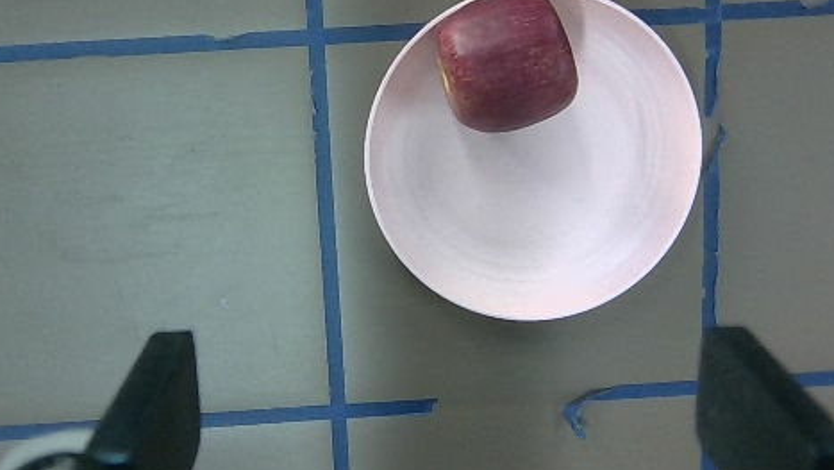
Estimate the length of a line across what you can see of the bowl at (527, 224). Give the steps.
Physical size ≈ 19.6 cm
Edge pixels: (365, 152), (700, 152)
Apparent size = 700 - 365 = 335 px
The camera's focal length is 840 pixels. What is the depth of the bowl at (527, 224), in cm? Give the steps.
Depth = focal length × physical size / apparent size = 840 × 19.6 / 335 = 49.1 cm
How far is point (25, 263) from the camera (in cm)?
51.2
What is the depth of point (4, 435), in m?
0.53
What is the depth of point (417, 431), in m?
0.54
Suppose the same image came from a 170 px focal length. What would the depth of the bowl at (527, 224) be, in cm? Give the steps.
Depth = focal length × physical size / apparent size = 170 × 19.6 / 335 = 9.9 cm
